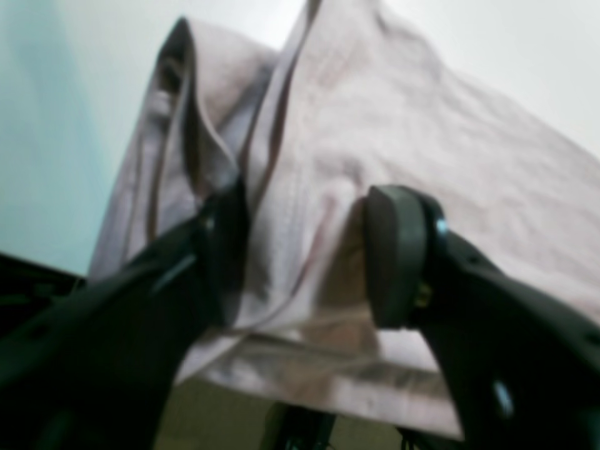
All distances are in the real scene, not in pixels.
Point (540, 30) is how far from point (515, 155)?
55 mm

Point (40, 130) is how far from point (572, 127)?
206 mm

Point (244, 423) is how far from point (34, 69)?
851 mm

